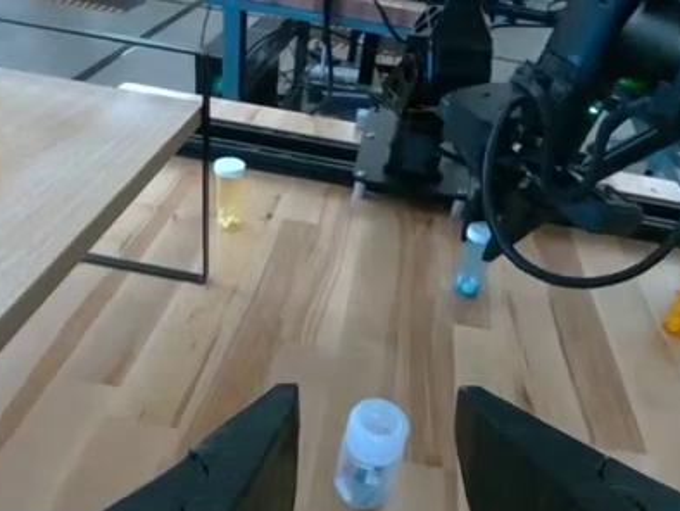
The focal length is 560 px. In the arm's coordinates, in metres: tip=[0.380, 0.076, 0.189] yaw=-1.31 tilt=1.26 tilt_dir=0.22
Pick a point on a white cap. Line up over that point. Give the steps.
White cap: at (377, 432)
Going straight down, the gripper lands: below the picture
Gap right in the picture ≈ 0.025 m
Gap up in the picture ≈ 0.113 m
Picture right, in the arm's axes = (cos(yaw), sin(yaw)) = (cos(-1.31), sin(-1.31)) = (0.258, -0.966)
Picture up, in the arm's axes = (-sin(yaw), cos(yaw)) = (0.966, 0.258)
Move = gap right × picture right + gap up × picture up = 0.025 × (0.258, -0.966) + 0.113 × (0.966, 0.258) = (0.116, 0.005) m
New position = tip + move = (0.380, 0.076) + (0.116, 0.005) = (0.496, 0.081) m
Length of the move = √(0.116² + 0.005²) = 0.116 m
Lined up before moving (within 0.02 m)? 0.116 ≥ 0.02, so no
